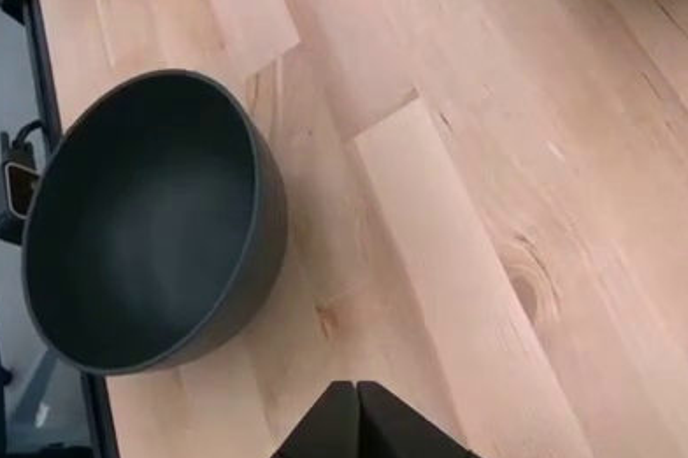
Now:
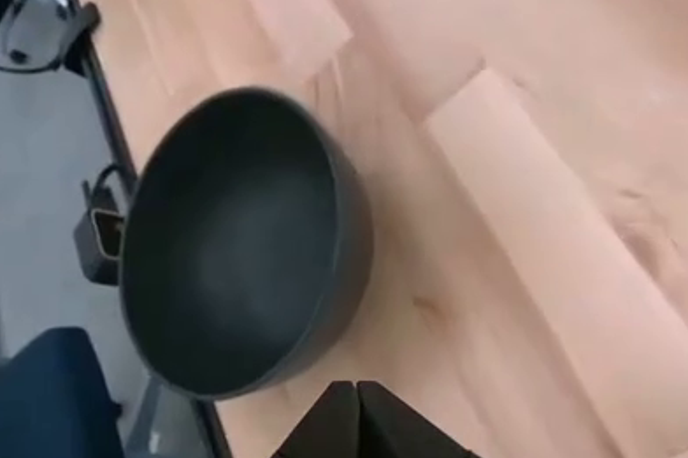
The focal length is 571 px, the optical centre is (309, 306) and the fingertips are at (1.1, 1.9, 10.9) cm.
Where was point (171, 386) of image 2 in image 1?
[63, 359]
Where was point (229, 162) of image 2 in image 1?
[157, 140]
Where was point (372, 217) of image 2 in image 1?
[288, 220]
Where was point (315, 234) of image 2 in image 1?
[229, 227]
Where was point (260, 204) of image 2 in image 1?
[181, 189]
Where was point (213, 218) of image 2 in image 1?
[132, 193]
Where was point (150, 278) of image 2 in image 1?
[55, 241]
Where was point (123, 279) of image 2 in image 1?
[28, 240]
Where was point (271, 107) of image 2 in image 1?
[207, 94]
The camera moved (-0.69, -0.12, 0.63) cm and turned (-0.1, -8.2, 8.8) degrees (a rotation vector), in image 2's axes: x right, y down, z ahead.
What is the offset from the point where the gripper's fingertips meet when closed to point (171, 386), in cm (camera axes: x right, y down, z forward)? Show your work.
In image 1: (63, 359)
Lens distortion: small
Without the rotation = (63, 359) rotated by (0.1, 8.2, -8.8) degrees = (165, 385)
Shift in x = 165 - 171 = -6 px, too small to triangulate
Estimated depth ≈ 28.3 cm
Right of the camera = (x - centre x) × depth / focal length = (171 - 309) × 28.3 / 571 = -6.8 cm
Down from the camera = (y - centre y) × depth / focal length = (386 - 306) × 28.3 / 571 = 4.0 cm
From the fingertips = (right, down, depth) - fingertips = (-6.8, 4.0, 28.3) - (1.1, 1.9, 10.9) = (-7.9, 2.1, 17.4) cm
Between the fingers? no
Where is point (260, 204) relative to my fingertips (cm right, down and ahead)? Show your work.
In image 1: (181, 189)
Lens distortion: small, but there's too little parallax to triangulate reliably
Estimated depth ≈ 32.8 cm
Right of the camera = (x - centre x) × depth / focal length = (260 - 309) × 32.8 / 571 = -2.8 cm
Down from the camera = (y - centre y) × depth / focal length = (204 - 306) × 32.8 / 571 = -5.9 cm
From the fingertips = (right, down, depth) - fingertips = (-2.8, -5.9, 32.8) - (1.1, 1.9, 10.9) = (-3.9, -7.8, 21.9) cm
Between the fingers? no
